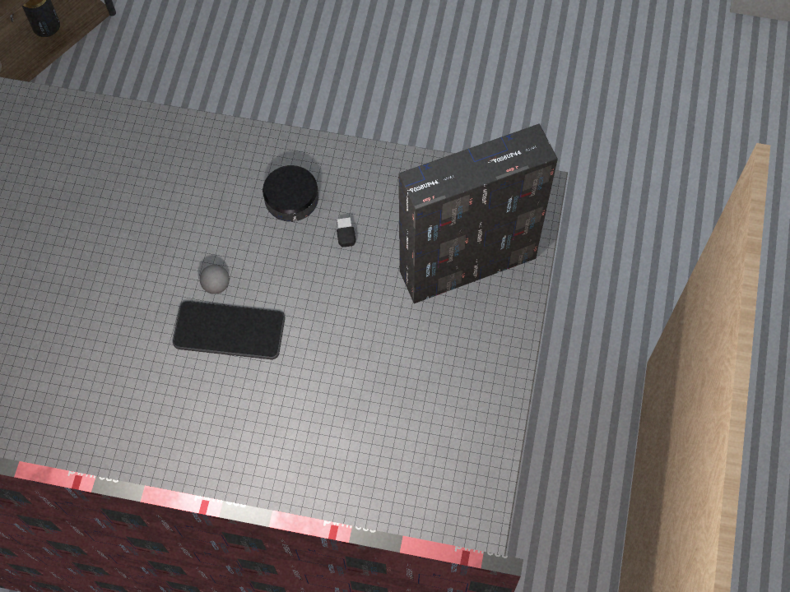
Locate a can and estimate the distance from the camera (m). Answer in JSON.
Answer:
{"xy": [290, 193], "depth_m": 1.937}

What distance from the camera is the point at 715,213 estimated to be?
2.801m

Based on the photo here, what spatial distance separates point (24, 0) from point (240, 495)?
147.1 centimetres

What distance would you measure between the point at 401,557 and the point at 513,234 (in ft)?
1.781

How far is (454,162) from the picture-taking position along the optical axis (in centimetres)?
164.5

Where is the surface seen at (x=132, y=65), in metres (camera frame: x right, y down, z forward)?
(-0.619, -0.545, 2.971)

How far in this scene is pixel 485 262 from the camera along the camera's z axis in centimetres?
186.4

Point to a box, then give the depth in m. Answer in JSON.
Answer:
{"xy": [474, 212], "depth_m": 1.694}

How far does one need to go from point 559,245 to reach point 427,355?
0.981 m

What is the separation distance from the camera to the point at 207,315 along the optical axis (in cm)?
188.5

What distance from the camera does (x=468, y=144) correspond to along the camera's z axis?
2877 mm

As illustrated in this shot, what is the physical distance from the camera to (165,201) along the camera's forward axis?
6.471ft

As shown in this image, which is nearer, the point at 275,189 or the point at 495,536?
the point at 495,536

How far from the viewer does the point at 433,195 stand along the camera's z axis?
1626mm

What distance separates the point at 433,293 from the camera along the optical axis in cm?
189.3

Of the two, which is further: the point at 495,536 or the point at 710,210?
the point at 710,210

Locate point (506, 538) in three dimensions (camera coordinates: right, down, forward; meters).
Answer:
(0.155, 0.338, 1.755)

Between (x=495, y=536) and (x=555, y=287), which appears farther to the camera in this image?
(x=555, y=287)

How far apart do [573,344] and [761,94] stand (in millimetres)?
781
